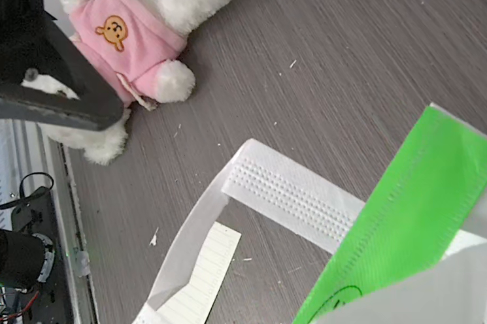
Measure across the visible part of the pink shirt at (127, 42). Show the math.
Physical size ≈ 11.2 cm
Opposite edges: (89, 0), (156, 74)
Size in the image = √((156 − 89)² + (74 − 0)²) = 100 px
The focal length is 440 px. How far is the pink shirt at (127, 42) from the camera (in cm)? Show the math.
Depth = focal length × physical size / size in the image = 440 × 11.2 / 100 = 49.3 cm
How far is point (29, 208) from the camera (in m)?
0.59
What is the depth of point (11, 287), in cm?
53.5
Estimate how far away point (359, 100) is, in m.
0.44
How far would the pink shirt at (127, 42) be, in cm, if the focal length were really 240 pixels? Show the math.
Depth = focal length × physical size / size in the image = 240 × 11.2 / 100 = 26.9 cm
